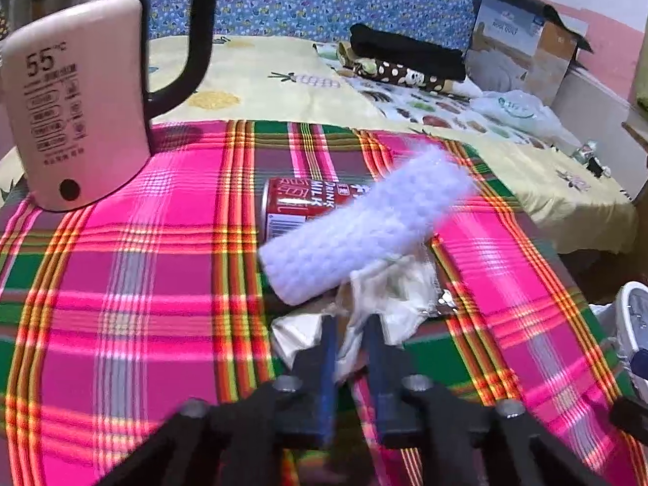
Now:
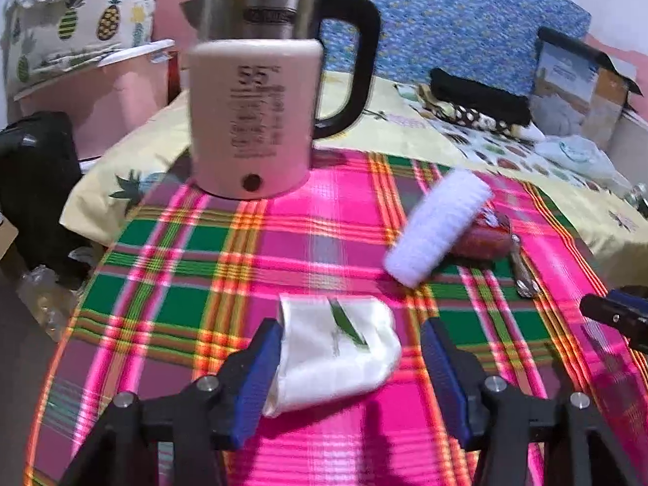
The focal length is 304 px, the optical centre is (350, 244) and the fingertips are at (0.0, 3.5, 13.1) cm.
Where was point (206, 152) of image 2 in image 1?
[25, 163]
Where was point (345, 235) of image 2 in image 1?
[161, 247]
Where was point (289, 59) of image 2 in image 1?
[77, 29]
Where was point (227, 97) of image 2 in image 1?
[23, 95]
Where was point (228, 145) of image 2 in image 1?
[37, 151]
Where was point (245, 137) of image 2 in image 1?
[48, 137]
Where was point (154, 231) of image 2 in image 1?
out of view
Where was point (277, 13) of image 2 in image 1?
out of view
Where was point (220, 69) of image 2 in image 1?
[15, 65]
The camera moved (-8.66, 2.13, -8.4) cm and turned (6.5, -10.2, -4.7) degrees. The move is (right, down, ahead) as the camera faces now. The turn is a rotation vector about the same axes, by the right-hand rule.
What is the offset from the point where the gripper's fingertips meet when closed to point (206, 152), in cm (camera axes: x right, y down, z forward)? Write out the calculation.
Same point in image 1: (25, 163)
Lens distortion: too large to triangulate
Depth ≈ 25.7 cm
Right of the camera ≈ -13.7 cm
Down from the camera ≈ -8.8 cm
From the fingertips = (right, down, depth) - fingertips = (-13.7, -8.8, 25.7) - (0.0, 3.5, 13.1) = (-13.7, -12.3, 12.6) cm
Would closing now pinch that exact spot? no
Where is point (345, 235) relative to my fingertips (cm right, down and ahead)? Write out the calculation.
Same point in image 1: (161, 247)
Lens distortion: too large to triangulate
Depth ≈ 27.2 cm
Right of the camera = (x - centre x) * depth / focal length = (345 - 350) * 27.2 / 304 = -0.4 cm
Down from the camera = (y - centre y) * depth / focal length = (235 - 244) * 27.2 / 304 = -0.8 cm
From the fingertips = (right, down, depth) - fingertips = (-0.4, -0.8, 27.2) - (0.0, 3.5, 13.1) = (-0.4, -4.3, 14.1) cm
Would closing now pinch that exact spot? no
